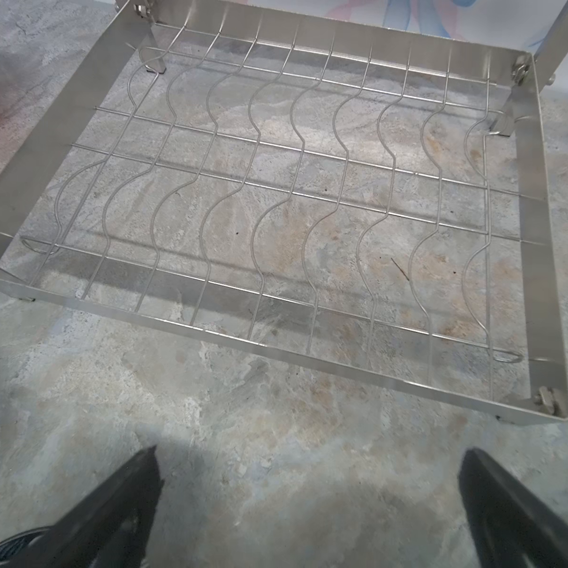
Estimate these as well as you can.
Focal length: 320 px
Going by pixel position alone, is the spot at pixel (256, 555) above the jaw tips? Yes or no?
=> No.
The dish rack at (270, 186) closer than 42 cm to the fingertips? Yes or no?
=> Yes.
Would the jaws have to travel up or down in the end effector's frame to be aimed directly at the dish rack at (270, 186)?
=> Up.
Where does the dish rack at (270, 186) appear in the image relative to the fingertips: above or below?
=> Above.
